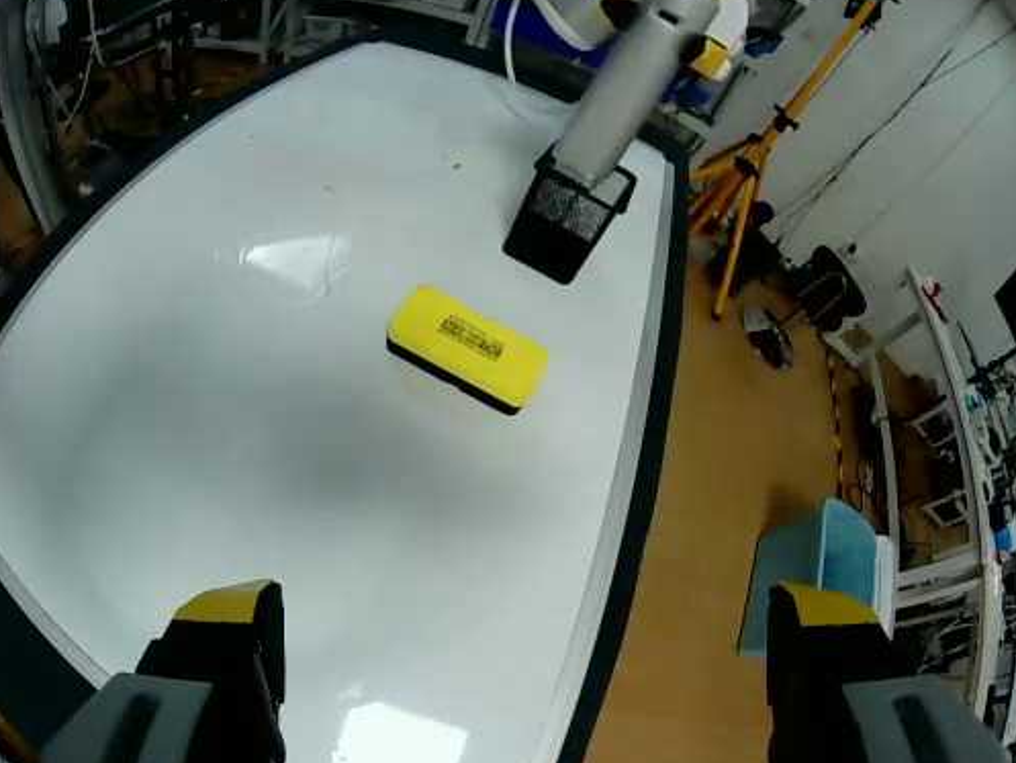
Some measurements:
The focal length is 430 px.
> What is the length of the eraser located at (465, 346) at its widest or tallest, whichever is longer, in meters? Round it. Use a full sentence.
In the real world, the longest dimension of the eraser located at (465, 346) is about 0.11 meters.
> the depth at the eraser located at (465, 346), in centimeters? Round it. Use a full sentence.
The distance between the lens and the eraser located at (465, 346) is 29 centimeters.
